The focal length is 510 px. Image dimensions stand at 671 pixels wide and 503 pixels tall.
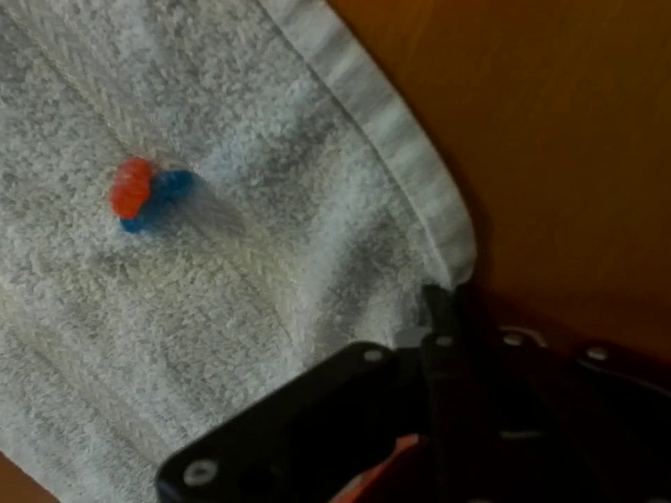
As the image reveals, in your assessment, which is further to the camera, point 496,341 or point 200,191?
point 200,191

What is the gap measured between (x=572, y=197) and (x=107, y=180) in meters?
0.150

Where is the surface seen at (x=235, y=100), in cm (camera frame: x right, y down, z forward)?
(-3.1, -4.6, 15.9)

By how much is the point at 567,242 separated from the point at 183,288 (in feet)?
0.432

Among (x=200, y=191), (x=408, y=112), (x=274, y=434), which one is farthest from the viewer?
(x=200, y=191)

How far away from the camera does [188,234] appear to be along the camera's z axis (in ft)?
0.583

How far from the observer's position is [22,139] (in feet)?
0.575

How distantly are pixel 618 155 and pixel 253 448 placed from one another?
129 millimetres

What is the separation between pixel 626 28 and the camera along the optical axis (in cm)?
13.6

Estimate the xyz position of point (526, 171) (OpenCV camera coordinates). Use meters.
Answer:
(0.058, -0.024, 0.153)

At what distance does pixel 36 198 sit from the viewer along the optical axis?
182 millimetres

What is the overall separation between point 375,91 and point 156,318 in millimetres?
113

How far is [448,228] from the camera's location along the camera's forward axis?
15.9 cm

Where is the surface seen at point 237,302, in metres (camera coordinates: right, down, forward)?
(-0.035, 0.018, 0.185)

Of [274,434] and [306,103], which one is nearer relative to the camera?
[274,434]

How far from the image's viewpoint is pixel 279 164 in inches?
6.40

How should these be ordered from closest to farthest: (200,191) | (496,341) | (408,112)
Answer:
(496,341), (408,112), (200,191)

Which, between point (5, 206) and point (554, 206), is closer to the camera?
point (554, 206)

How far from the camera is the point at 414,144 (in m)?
0.153

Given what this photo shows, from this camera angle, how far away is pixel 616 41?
13.8 cm

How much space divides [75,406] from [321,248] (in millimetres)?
129

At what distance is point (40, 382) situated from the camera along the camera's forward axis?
0.214m

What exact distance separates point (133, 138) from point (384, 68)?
0.083 m
